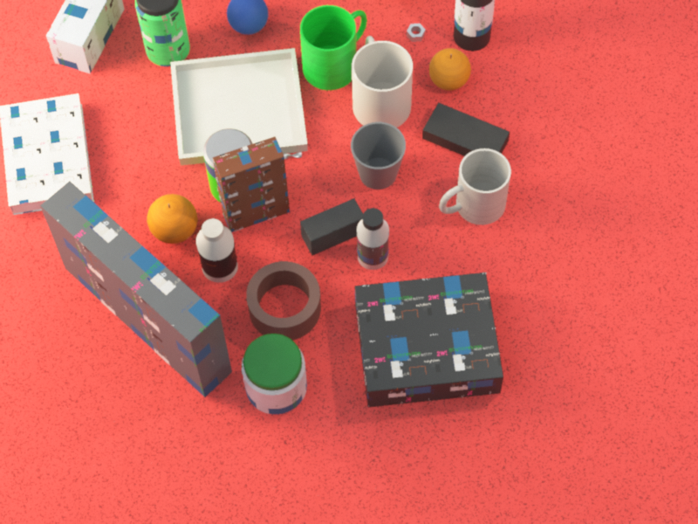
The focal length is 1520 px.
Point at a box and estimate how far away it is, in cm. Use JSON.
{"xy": [252, 183], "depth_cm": 218.6}
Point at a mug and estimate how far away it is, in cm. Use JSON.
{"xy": [330, 35], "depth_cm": 240.8}
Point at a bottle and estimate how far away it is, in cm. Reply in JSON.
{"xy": [372, 239], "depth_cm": 217.5}
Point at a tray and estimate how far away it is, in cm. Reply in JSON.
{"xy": [238, 100], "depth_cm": 239.0}
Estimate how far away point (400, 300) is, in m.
2.163
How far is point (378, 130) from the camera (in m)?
2.286
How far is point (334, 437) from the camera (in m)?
2.135
